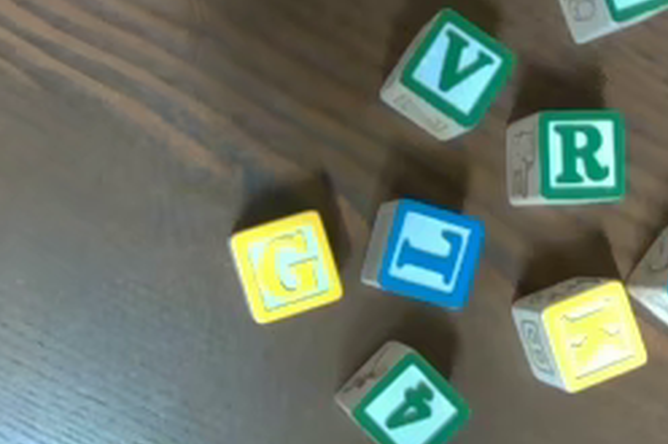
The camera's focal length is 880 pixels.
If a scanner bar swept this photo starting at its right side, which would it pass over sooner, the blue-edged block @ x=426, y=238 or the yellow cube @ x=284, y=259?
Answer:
the blue-edged block
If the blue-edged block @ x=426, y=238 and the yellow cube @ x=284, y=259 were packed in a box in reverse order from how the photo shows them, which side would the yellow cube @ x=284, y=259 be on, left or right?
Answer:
right
